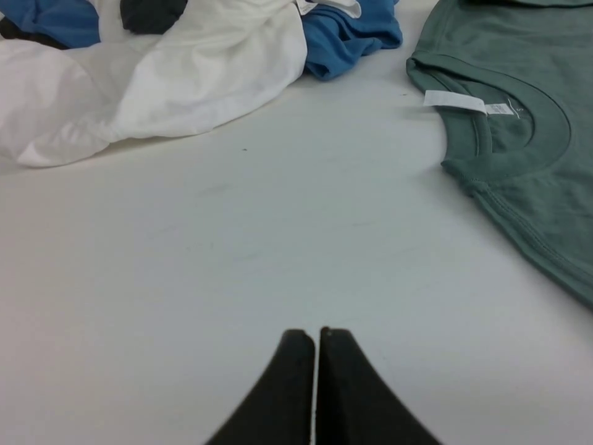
Prompt: Depth reading at point <180, 253>?
A) 507 mm
B) 328 mm
Response: B)

Prompt: Out of the collar @ <500, 129> and point <217, 313>, which is closer in?
A) point <217, 313>
B) the collar @ <500, 129>
Response: A)

Prompt: checking depth order, point <590, 190> or point <166, 96> nearer the camera?
A) point <590, 190>
B) point <166, 96>
Response: A)

